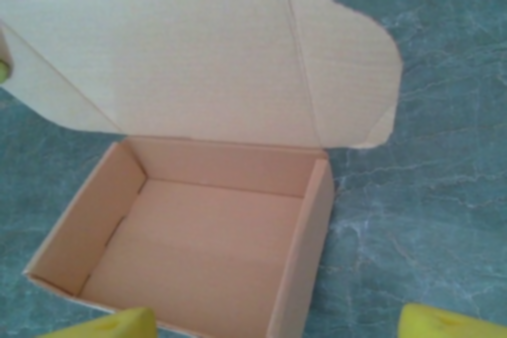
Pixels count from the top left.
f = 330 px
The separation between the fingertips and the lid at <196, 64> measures 110 millimeters.
